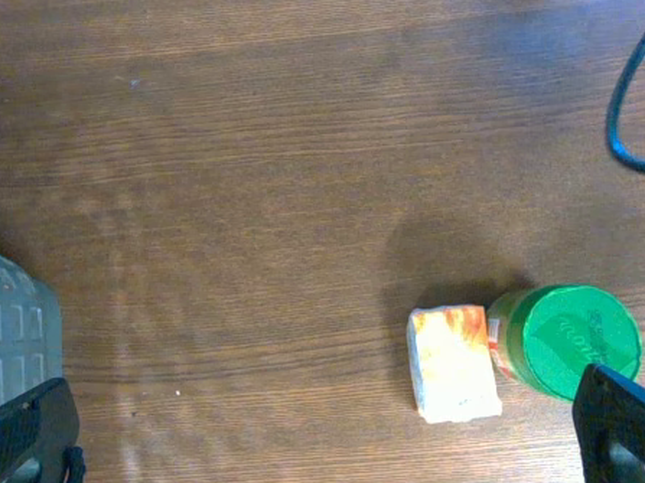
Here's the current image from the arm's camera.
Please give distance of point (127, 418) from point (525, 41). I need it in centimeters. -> 43.9
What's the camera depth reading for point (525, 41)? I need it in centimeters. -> 38.8
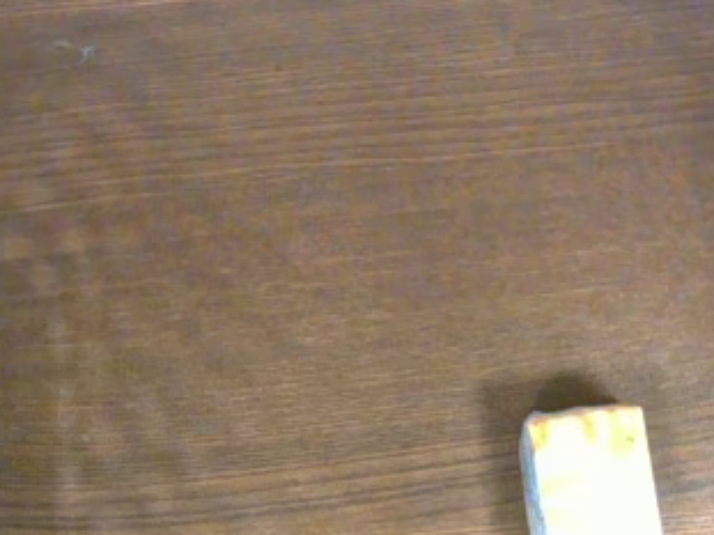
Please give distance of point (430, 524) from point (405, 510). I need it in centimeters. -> 1.3
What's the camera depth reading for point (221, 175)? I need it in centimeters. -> 38.9
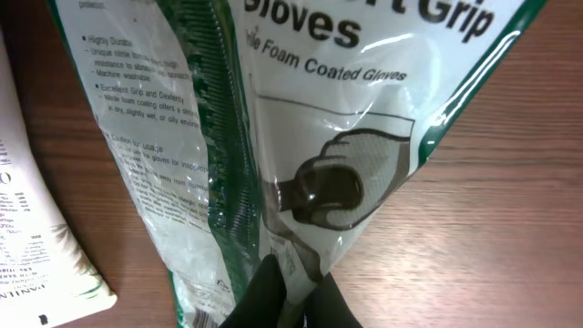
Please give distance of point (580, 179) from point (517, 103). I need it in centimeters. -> 6.8
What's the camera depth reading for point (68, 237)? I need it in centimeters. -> 18.0
